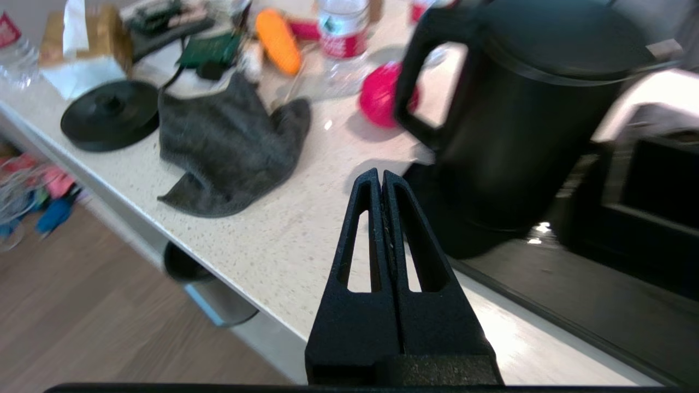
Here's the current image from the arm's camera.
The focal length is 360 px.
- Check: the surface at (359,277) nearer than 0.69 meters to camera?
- yes
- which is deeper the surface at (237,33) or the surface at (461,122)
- The surface at (237,33).
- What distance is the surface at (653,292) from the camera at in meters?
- Somewhere near 0.333 meters.
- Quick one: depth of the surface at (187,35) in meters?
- I'd say 0.626 meters.
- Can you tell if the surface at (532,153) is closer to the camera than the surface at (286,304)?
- yes
